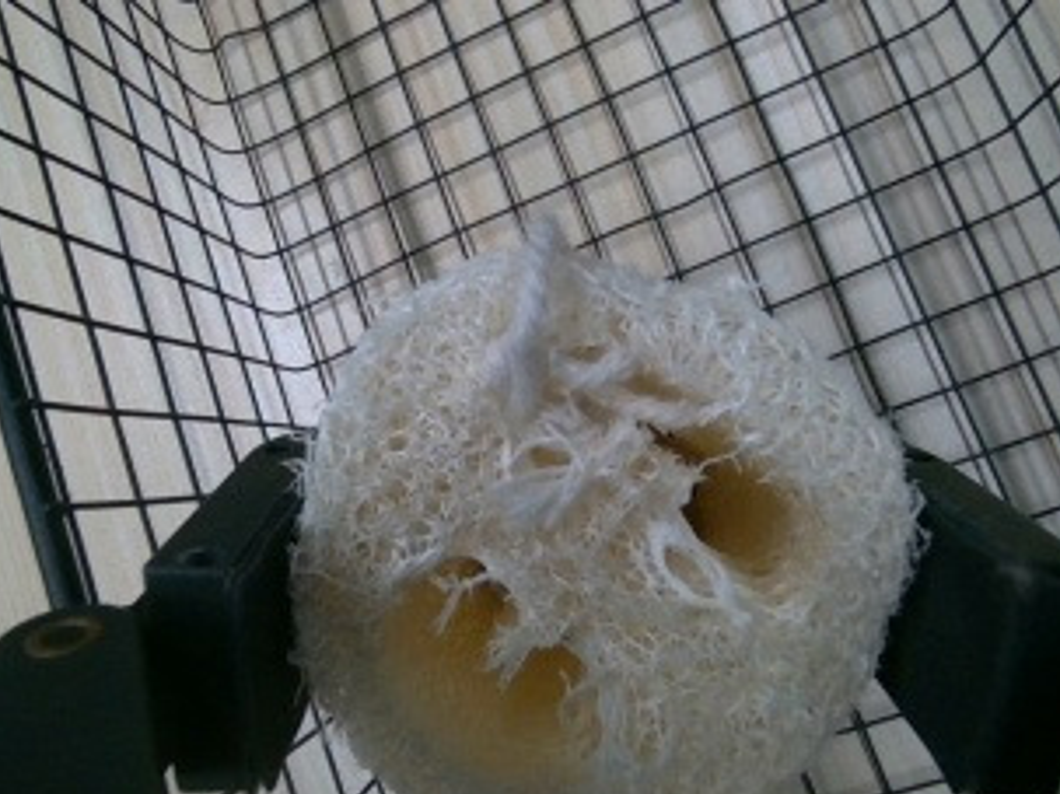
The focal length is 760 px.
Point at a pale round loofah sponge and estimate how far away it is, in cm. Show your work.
Position in the image: (592, 561)
Edges: (306, 474), (882, 635)
Apparent size = sqrt((882 - 306)^2 + (635 - 474)^2) = 598 px
True size ≈ 5.1 cm
Depth = focal length * true size / apparent size = 760 * 5.1 / 598 = 6.5 cm
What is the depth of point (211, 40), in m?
0.174
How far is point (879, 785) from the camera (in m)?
0.140
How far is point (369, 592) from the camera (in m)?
0.064
